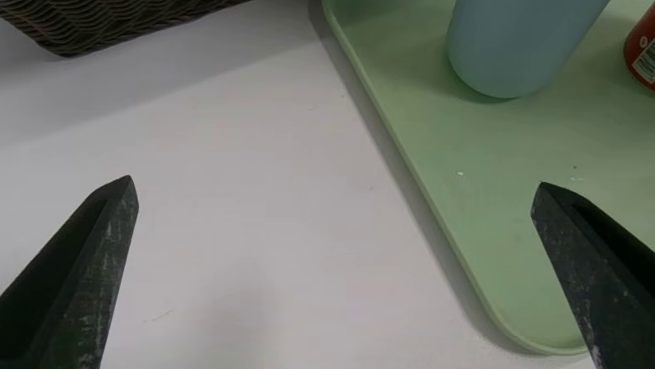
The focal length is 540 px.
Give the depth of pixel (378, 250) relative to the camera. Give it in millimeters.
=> 277mm
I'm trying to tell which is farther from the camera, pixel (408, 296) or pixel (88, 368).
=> pixel (408, 296)
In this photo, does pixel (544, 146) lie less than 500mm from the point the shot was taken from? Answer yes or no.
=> yes
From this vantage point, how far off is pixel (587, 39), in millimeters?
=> 341mm
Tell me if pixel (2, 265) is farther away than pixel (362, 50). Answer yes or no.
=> no
